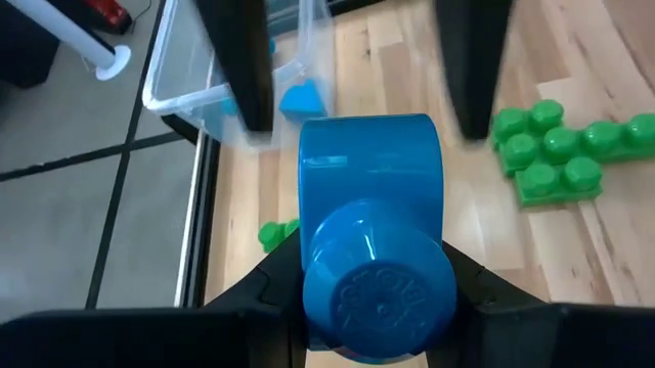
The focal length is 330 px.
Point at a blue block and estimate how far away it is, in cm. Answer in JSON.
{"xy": [301, 103], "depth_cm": 39.2}
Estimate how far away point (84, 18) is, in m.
2.30
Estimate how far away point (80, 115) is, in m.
2.20
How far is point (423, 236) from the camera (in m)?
0.06
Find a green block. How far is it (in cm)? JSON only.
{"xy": [551, 184], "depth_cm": 28.5}
